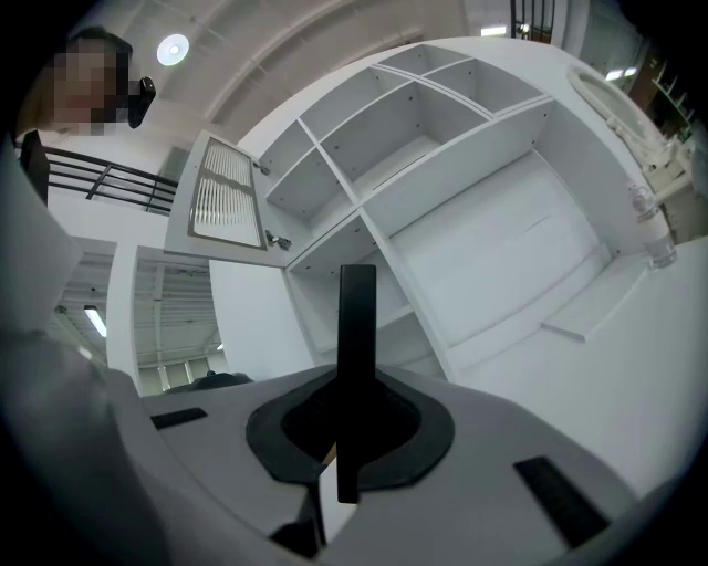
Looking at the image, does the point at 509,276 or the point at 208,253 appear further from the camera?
the point at 509,276

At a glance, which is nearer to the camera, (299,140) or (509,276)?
(509,276)

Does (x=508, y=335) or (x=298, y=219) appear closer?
(x=508, y=335)

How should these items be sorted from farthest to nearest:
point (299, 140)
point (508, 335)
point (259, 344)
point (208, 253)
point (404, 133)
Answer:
point (259, 344)
point (299, 140)
point (404, 133)
point (508, 335)
point (208, 253)

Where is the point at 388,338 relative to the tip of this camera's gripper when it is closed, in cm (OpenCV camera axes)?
(12.1, 14.5, 45.3)

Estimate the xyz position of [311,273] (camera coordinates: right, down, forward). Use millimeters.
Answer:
(-146, -28, 534)

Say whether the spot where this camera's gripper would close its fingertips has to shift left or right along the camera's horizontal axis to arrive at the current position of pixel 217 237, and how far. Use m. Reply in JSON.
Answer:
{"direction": "left", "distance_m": 0.320}

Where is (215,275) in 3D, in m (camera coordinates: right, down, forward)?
(-1.372, -0.061, 1.343)

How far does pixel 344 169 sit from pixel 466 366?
826 millimetres

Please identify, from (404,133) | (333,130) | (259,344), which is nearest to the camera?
(333,130)

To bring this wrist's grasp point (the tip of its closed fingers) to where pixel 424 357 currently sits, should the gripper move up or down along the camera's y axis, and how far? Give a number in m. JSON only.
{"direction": "down", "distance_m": 0.197}

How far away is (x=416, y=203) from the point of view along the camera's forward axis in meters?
0.448

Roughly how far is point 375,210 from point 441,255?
0.878 ft

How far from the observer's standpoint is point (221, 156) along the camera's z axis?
0.437 m

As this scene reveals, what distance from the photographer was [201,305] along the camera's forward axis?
2.458 meters

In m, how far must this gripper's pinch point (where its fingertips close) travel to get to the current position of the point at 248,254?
0.397

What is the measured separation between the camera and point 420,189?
39.3 cm

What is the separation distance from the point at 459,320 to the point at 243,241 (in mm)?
662

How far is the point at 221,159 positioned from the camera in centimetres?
43.1

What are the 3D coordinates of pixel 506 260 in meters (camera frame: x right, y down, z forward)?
(0.462, -0.067, 0.411)

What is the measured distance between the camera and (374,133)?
483 millimetres

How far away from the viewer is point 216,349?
15.056ft

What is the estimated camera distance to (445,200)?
1.616ft

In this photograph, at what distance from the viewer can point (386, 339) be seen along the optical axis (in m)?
0.563

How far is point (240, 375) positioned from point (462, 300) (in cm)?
104.5

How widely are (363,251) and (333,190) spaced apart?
33.6 cm

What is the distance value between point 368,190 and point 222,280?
1.408 m
